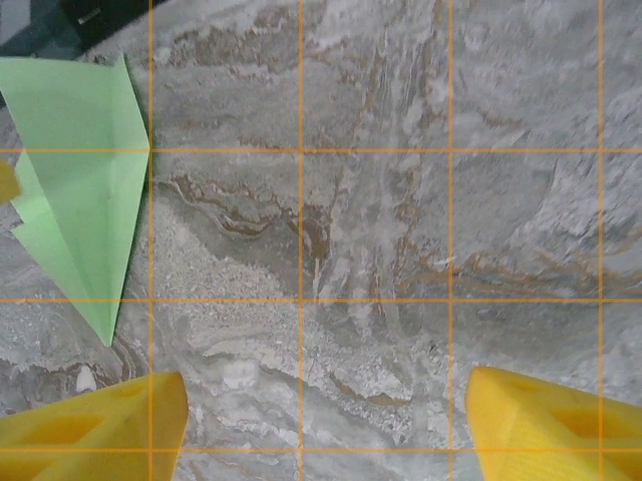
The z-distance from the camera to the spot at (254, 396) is 0.208 m.
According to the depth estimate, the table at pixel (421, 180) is 0.182 m from the camera.
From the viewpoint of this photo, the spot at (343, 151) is 0.202 m away.
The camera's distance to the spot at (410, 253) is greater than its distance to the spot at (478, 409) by 0.093 m.
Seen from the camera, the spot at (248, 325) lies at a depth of 0.215 m.
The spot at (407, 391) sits 0.173 m from the camera.
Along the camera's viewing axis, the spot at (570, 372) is 0.147 m out.
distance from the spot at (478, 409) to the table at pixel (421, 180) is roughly 0.116 m
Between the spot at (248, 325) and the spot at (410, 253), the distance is 0.097 m.
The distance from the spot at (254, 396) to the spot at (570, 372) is 0.147 m.
